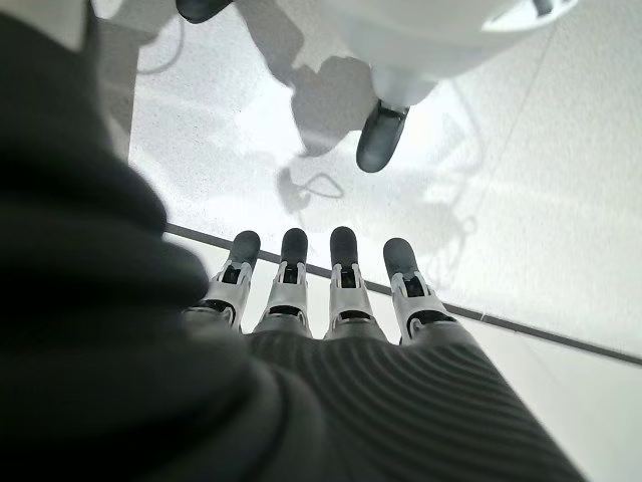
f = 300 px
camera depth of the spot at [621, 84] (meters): 0.448
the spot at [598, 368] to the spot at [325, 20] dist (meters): 0.697
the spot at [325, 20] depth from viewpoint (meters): 0.486
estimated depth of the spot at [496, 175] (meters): 0.516
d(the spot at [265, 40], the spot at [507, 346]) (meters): 0.626
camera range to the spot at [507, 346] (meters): 0.450
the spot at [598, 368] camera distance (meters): 0.449
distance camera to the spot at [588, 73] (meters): 0.453
